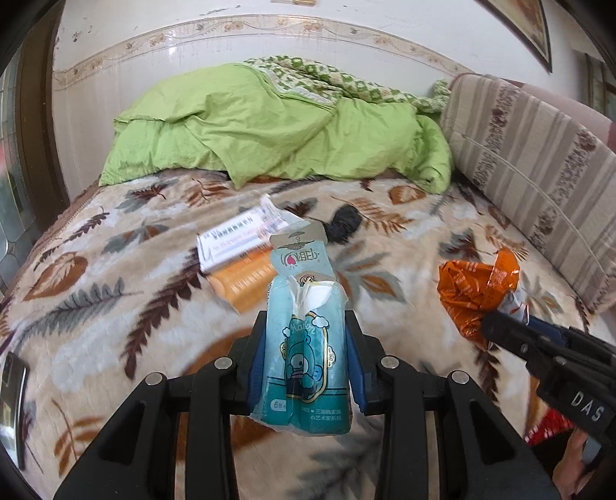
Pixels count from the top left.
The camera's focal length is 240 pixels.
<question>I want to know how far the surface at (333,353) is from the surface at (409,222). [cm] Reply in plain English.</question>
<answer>That's roughly 41.3 centimetres.</answer>
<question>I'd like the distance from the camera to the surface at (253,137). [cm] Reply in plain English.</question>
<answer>Close to 49.5 centimetres.</answer>
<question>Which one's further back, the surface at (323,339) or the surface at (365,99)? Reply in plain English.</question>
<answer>My answer is the surface at (365,99).</answer>
